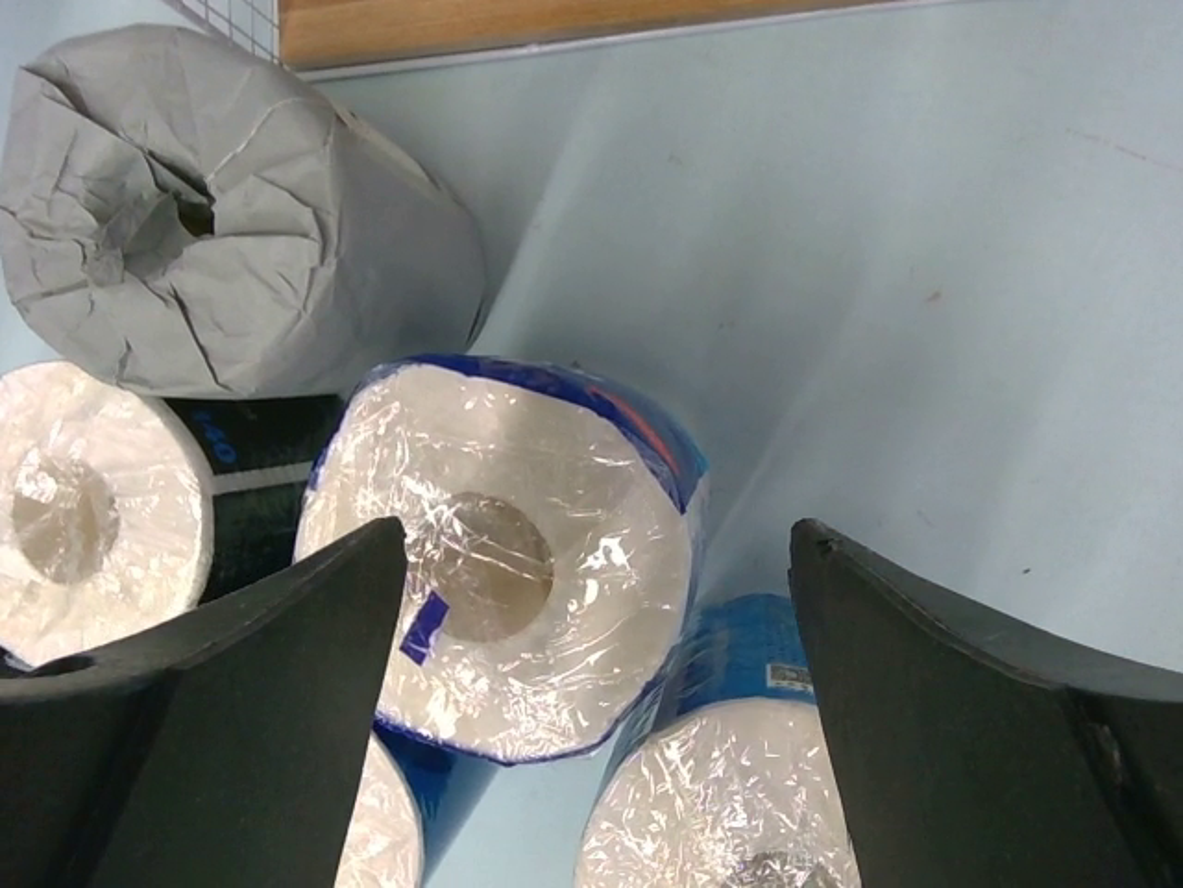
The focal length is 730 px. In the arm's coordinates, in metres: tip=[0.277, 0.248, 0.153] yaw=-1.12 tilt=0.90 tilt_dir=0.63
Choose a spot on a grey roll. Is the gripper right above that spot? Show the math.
Grey roll: pixel (141, 217)
Spot straight below the gripper: (620, 517)
Gap right in the image ~ -0.137 m
Gap up in the image ~ 0.083 m
Image right, in the arm's axes = (cos(yaw), sin(yaw)) = (cos(-1.12), sin(-1.12)) = (0.436, -0.900)
Image up, in the arm's axes = (-sin(yaw), cos(yaw)) = (0.900, 0.436)
Move = gap right * image right + gap up * image up = -0.137 * (0.436, -0.900) + 0.083 * (0.900, 0.436) = (0.015, 0.159) m
New position = tip + move = (0.277, 0.248) + (0.015, 0.159) = (0.292, 0.407) m
Distance to move = sqrt(0.015**2 + 0.159**2) = 0.160 m
Lined up (within 0.02 m)? 0.160 >= 0.02, so no
